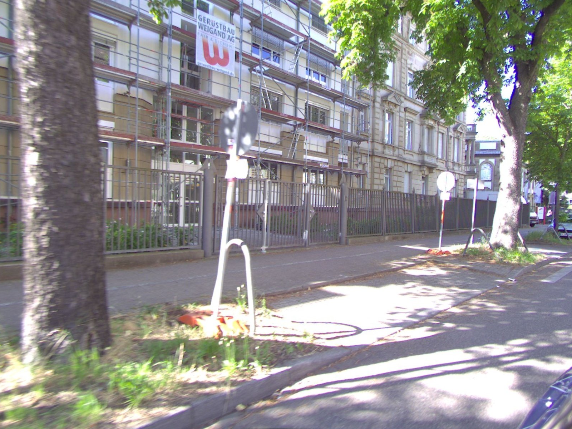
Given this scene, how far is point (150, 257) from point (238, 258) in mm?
2031

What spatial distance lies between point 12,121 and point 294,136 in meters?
11.5

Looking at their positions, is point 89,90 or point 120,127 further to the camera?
point 120,127

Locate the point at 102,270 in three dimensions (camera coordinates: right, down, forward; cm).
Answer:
(-345, 102, 661)

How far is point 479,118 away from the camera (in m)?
10.9

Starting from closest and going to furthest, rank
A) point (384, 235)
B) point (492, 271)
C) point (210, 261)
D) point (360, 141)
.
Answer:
point (210, 261) → point (492, 271) → point (384, 235) → point (360, 141)

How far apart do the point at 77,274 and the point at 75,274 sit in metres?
0.05

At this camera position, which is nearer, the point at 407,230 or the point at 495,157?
the point at 407,230

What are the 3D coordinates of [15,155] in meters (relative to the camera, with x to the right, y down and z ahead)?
(-8.14, -1.71, 10.45)

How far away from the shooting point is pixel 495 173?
43836mm

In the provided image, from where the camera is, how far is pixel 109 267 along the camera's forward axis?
6.82 metres

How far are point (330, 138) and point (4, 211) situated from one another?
1568 centimetres

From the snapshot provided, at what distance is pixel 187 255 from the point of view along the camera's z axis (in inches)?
315

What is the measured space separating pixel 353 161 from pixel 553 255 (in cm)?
1244

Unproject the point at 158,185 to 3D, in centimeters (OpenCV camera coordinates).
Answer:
(-476, -105, 1314)

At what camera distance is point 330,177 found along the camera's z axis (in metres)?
20.9

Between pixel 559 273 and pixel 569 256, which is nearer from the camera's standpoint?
pixel 559 273

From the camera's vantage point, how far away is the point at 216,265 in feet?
24.5

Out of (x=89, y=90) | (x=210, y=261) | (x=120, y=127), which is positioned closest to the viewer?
(x=89, y=90)

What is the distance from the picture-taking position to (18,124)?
32.2ft

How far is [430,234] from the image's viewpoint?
16692 millimetres

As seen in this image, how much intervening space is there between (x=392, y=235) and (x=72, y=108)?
43.3ft

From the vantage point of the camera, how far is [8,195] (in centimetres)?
951
